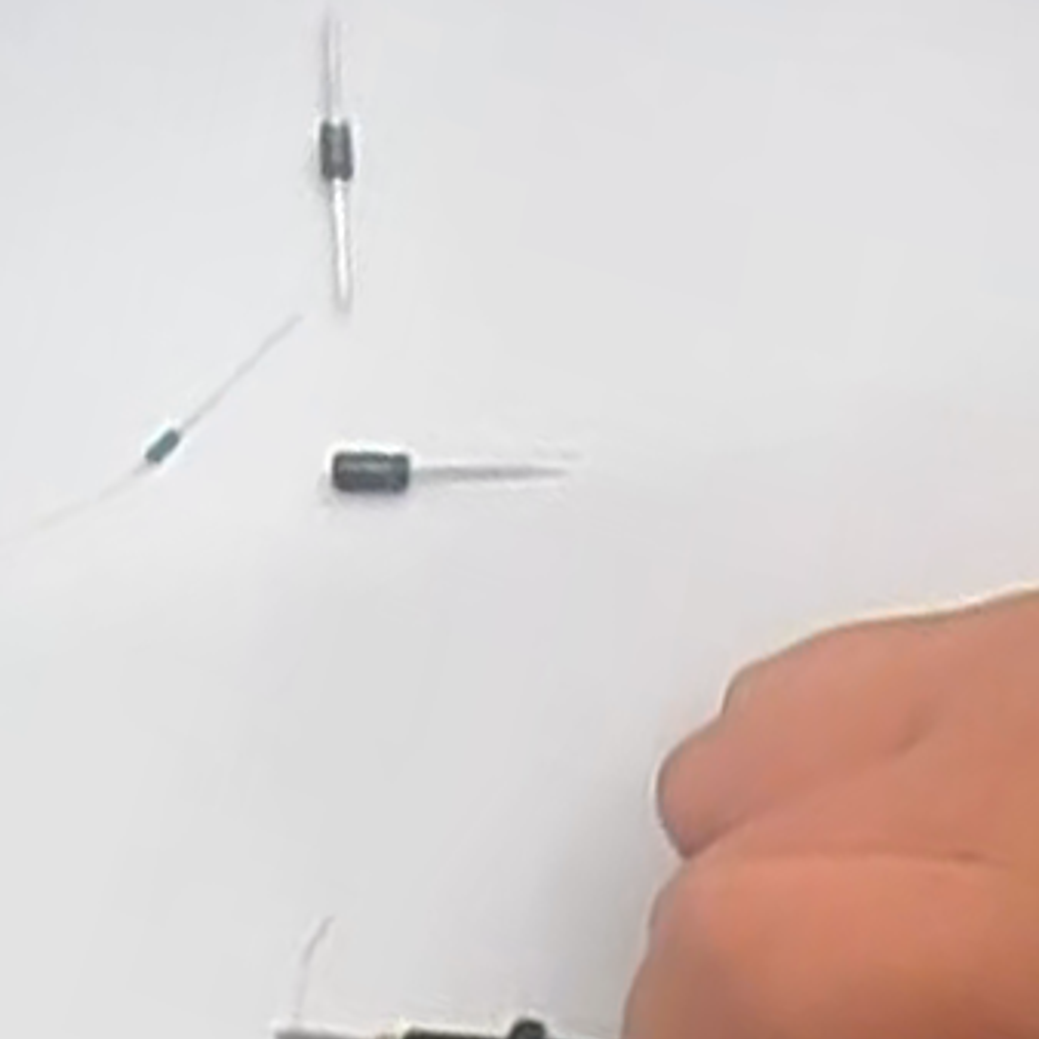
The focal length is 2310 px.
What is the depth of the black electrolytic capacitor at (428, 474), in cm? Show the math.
Edges: (325, 471), (566, 471)
Physical span ≈ 3.5 cm
Span in pixels = 566 − 325 = 241 px
Depth = focal length × physical span / span in pixels = 2310 × 3.5 / 241 = 33.5 cm
